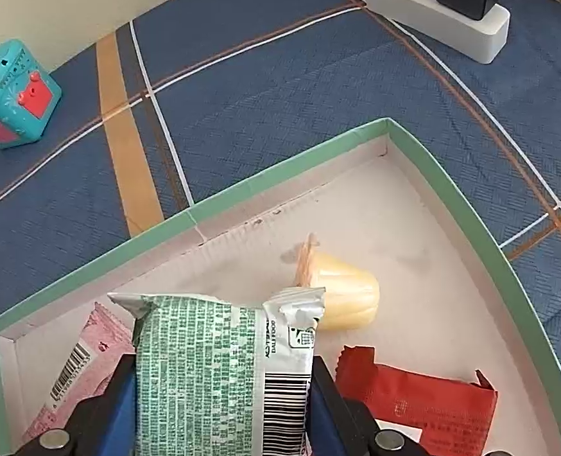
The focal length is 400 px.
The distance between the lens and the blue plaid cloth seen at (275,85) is 10.6 inches.
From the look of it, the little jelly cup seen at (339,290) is 6.6 inches from the camera.
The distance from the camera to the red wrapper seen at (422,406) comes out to 5.5 inches.
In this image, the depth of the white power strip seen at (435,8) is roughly 9.6 inches.
